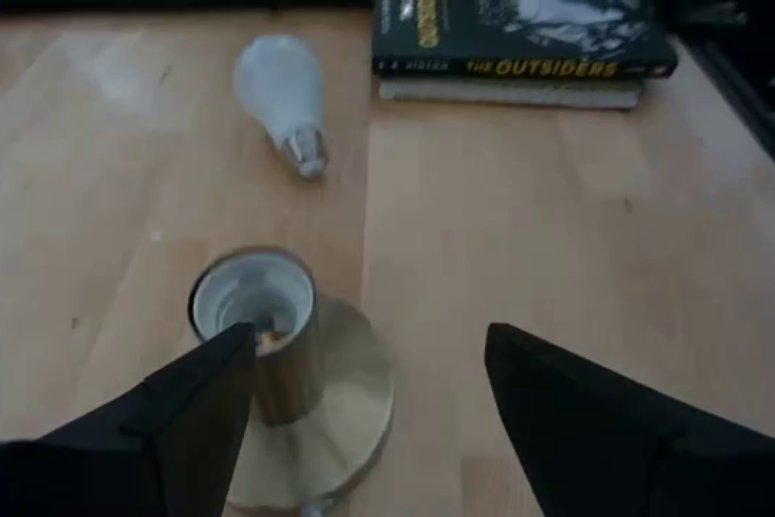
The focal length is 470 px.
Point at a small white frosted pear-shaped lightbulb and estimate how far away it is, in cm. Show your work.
Position in the image: (277, 69)
Opposite edges: (245, 109), (320, 105)
Size in the image = sqrt((320 - 245)^2 + (109 - 105)^2) = 75 px
True size: about 4.9 cm
Depth = focal length * true size / size in the image = 470 * 4.9 / 75 = 30.7 cm
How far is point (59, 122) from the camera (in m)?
0.341
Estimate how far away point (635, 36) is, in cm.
32.0
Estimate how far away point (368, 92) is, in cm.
34.0
